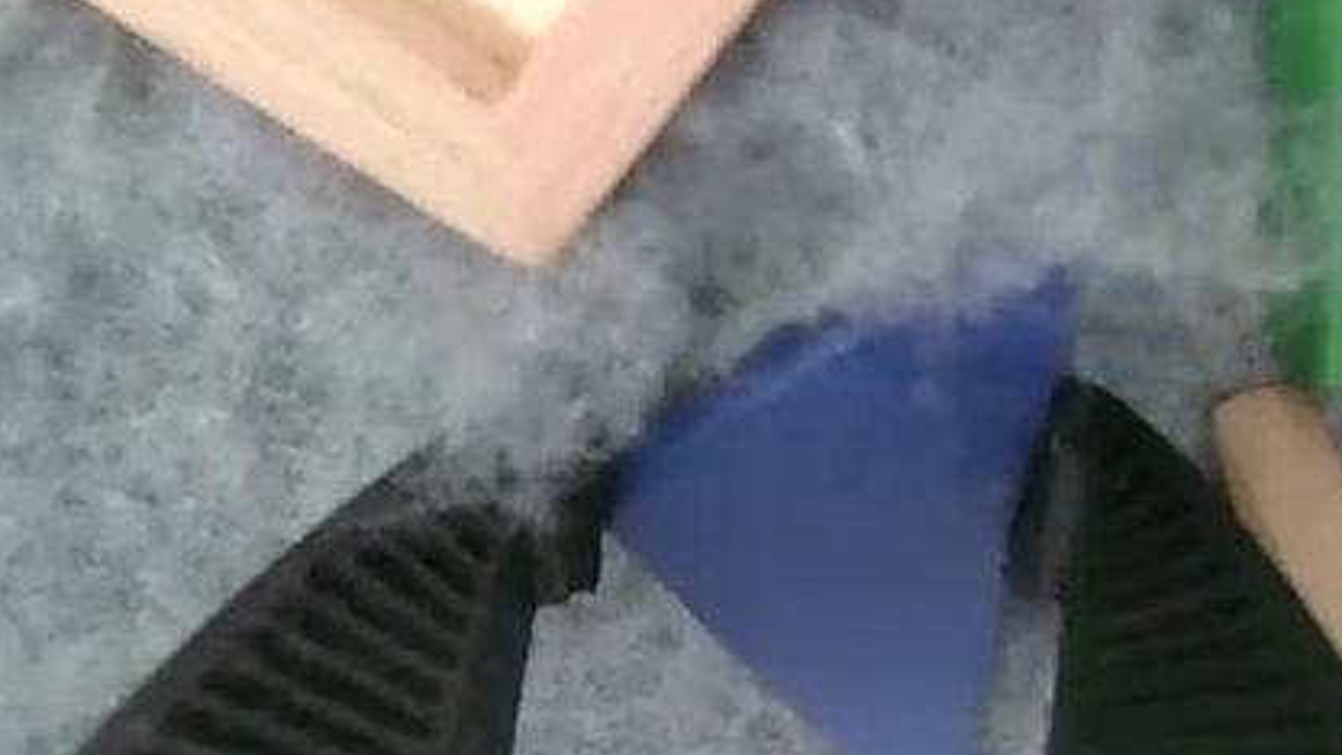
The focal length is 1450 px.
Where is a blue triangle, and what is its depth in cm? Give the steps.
Position in the image: (824, 504)
Endpoints: (625, 470), (1005, 560)
Size in the image = √((1005 - 625)² + (560 - 470)²) = 391 px
True size ≈ 3.2 cm
Distance = focal length · true size / size in the image = 1450 · 3.2 / 391 = 11.9 cm
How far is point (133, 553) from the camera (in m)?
0.125
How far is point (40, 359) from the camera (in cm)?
11.7
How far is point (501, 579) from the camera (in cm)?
10.2
